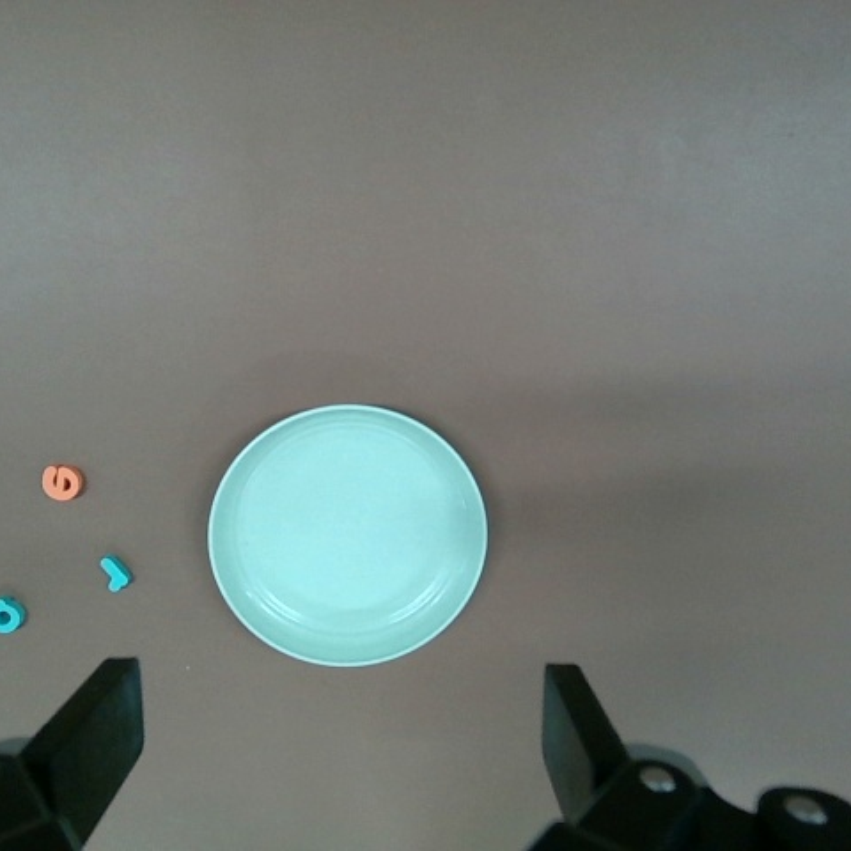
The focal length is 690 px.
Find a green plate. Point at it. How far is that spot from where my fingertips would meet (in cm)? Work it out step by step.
Where the fingertips would meet: at (349, 678), depth ≈ 16.4 cm
Green plate: at (350, 534), depth ≈ 51.0 cm
Forward = object depth - fingertip depth = 51.0 - 16.4 = 34.6 cm
Right of the fingertips ≈ -2.2 cm
Down from the fingertips ≈ 1.9 cm
Distance = sqrt(forward^2 + right^2 + down^2) = sqrt(34.6^2 + (-2.2)^2 + 1.9^2) = 34.7 cm
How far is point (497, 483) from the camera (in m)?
0.510
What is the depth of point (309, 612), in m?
0.517
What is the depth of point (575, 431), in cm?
50.5
